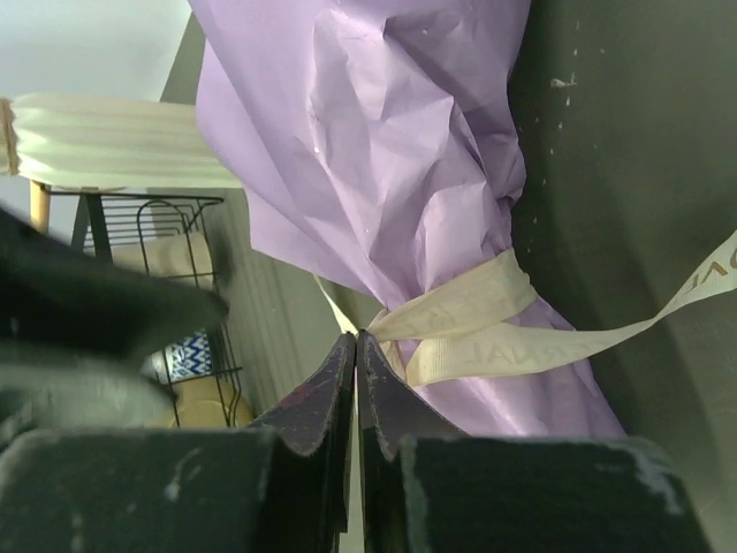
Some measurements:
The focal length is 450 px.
Checking: how far is the cream ribbon located at (495,334) from my camera right now (centimetres)? Roughly is fine.
18
How far does the surface at (684,320) sit from the cream ribbon located at (495,334) (centimetres)? Roughly is fine.
9
The surface at (329,301) nearer to the lens than the surface at (632,279)? Reply YES or NO.
NO.
Looking at this photo, would you say the surface at (553,67) is nearer to the camera than the surface at (243,45)? Reply YES or NO.
NO.
Give me the depth of the surface at (67,330). (Unit: centimetres) Roughly is fine.
17
Where along the depth axis is the surface at (684,320), counting from the camera (centimetres)? Roughly is fine.
19
